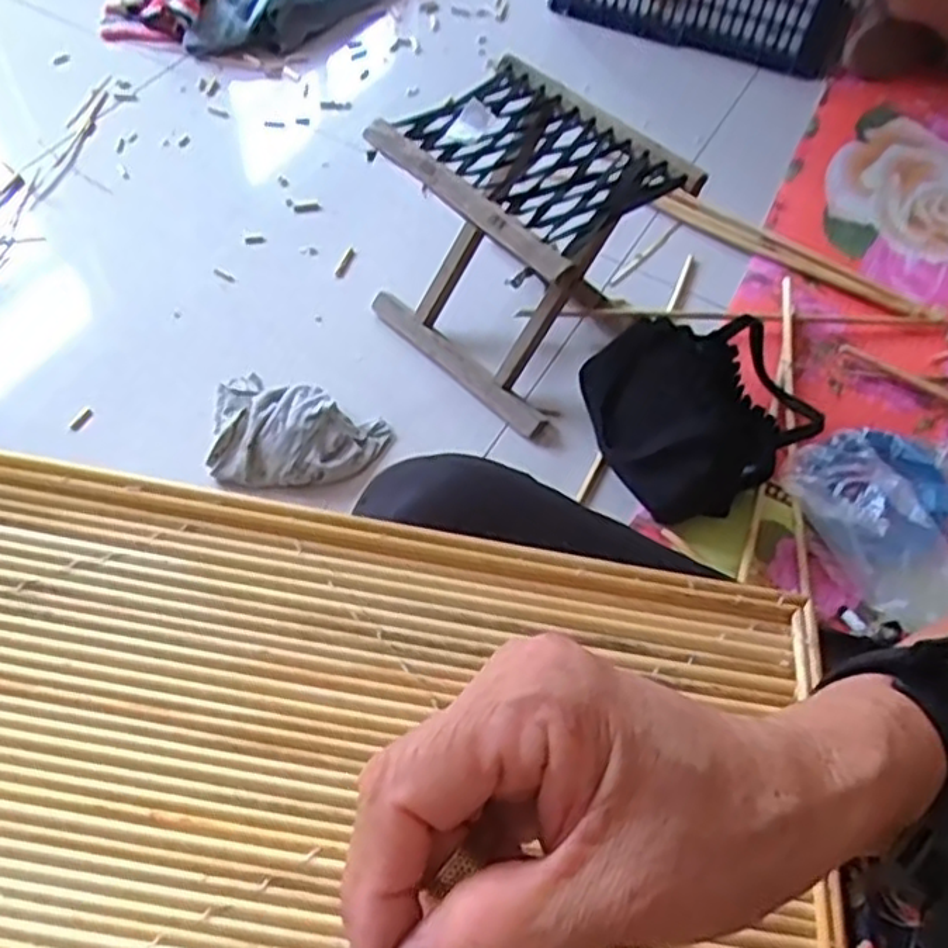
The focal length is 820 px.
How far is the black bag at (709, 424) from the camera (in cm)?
89.1
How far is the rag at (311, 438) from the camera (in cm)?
89.9
